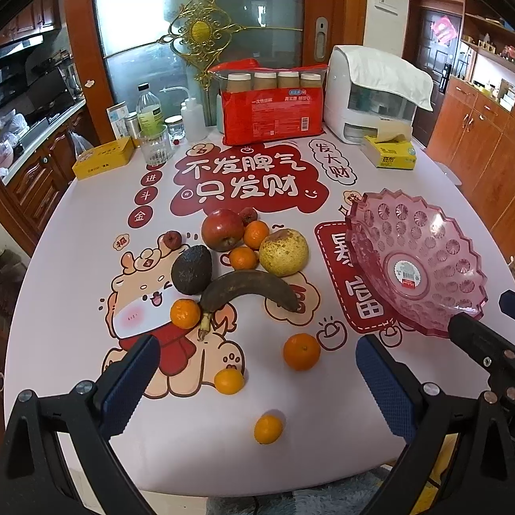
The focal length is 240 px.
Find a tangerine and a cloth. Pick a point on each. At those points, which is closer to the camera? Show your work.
Tangerine: at (301, 349), depth ≈ 26.6 cm
Cloth: at (372, 75), depth ≈ 39.5 cm
Comparison: 26.6 < 39.5
Closer: tangerine
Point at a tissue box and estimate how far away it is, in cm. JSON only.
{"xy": [387, 154], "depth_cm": 49.4}
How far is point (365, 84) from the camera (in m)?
0.408
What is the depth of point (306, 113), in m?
0.544
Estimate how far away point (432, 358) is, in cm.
27.6
